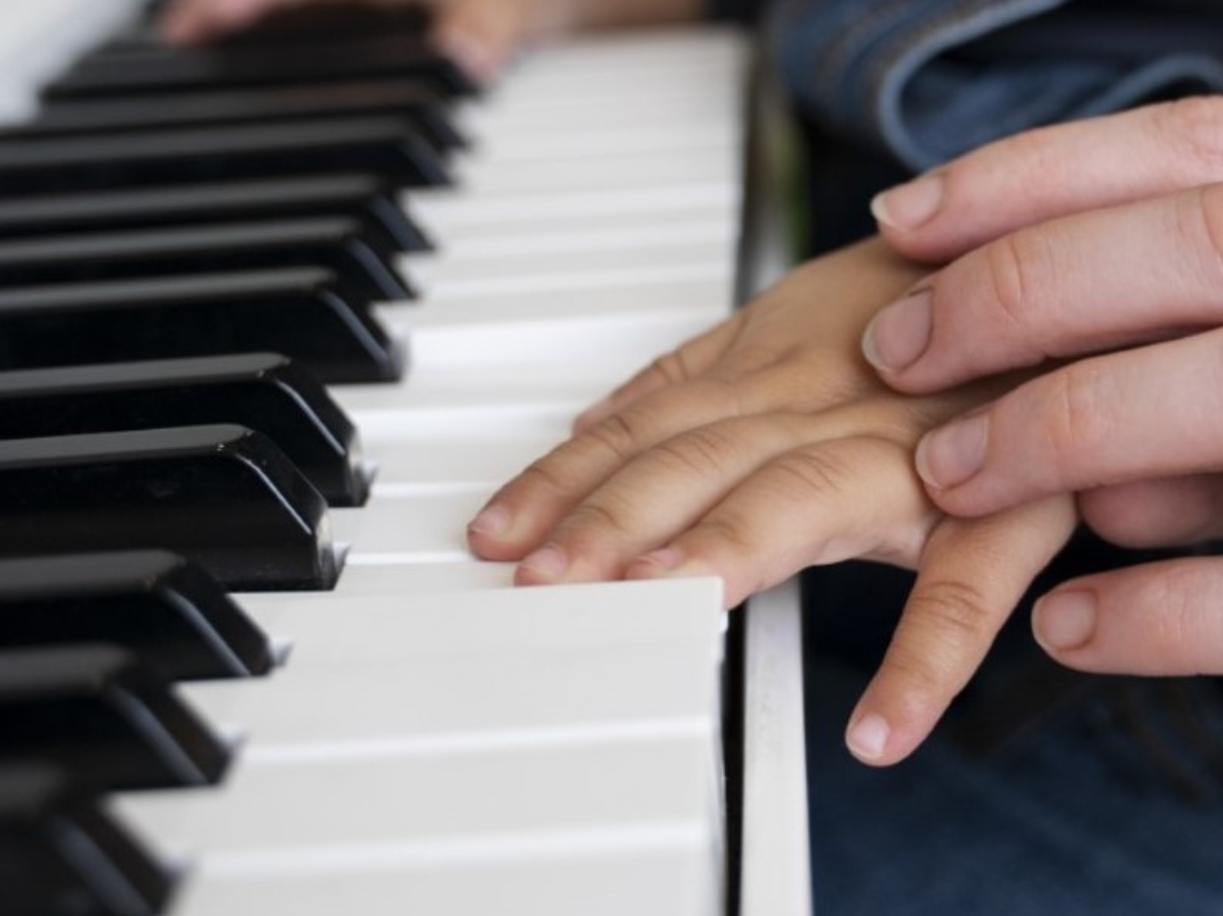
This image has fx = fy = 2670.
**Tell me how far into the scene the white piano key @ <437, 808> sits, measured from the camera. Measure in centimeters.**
24.7 centimeters

